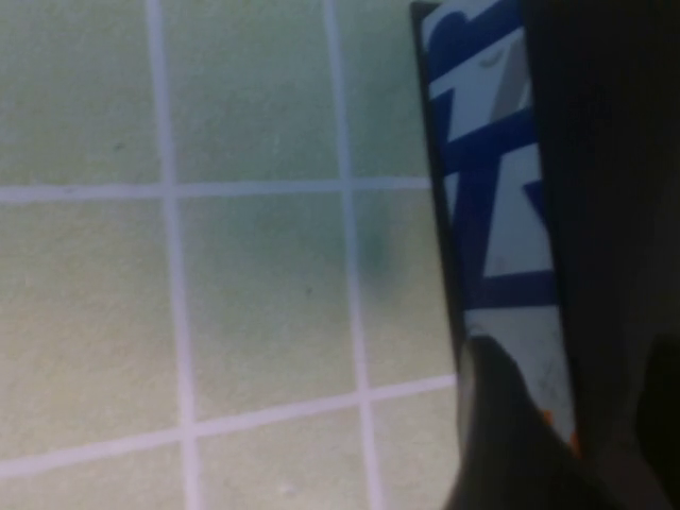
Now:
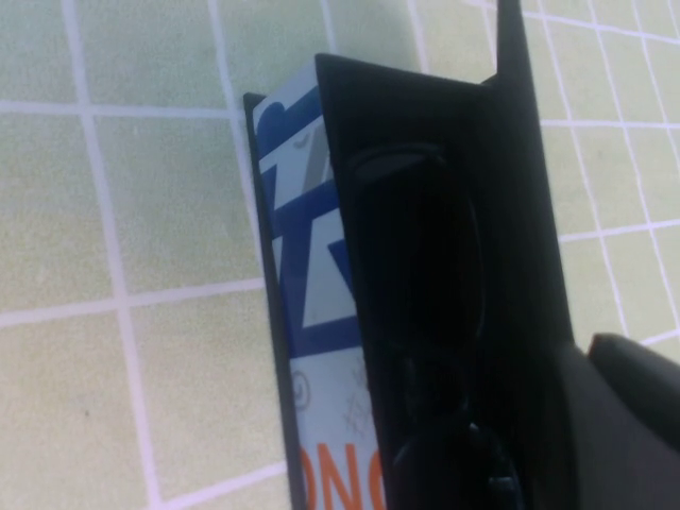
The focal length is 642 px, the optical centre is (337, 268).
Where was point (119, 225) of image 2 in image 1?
[344, 107]
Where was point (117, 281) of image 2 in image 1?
[339, 163]
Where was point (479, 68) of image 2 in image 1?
out of view
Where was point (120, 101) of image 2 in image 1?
out of view
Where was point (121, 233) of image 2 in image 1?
[345, 114]
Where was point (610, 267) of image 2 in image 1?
out of view
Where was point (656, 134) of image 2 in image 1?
out of view
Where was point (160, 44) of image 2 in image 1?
out of view
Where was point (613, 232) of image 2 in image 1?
out of view
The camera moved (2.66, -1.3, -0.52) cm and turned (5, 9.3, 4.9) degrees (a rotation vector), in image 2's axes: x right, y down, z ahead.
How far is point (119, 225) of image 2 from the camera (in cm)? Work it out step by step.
Match in image 1: (344, 107)
Lens distortion: small
Corrected for the turn = (344, 107) rotated by (-5, -9.3, -4.9) degrees = (228, 168)
Parallax in x = 228 - 119 = 109 px
Pixels from centre = 228 - 337 = -109 px
Depth = (focal length * move right - pixels from centre * move ahead) / parallax = (642 * 2.66 - (-109) * (-0.52)) / 109 = (1707.72 - 56.68) / 109 = 1651.04 / 109 = 15.1 cm
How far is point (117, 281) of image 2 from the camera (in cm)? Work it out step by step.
Match in image 1: (339, 163)
Lens distortion: small
Corrected for the turn = (339, 163) rotated by (-5, -9.3, -4.9) degrees = (228, 224)
Parallax in x = 228 - 117 = 111 px
Pixels from centre = 228 - 337 = -109 px
Depth = (focal length * move right - pixels from centre * move ahead) / parallax = (642 * 2.66 - (-109) * (-0.52)) / 111 = (1707.72 - 56.68) / 111 = 1651.04 / 111 = 14.9 cm
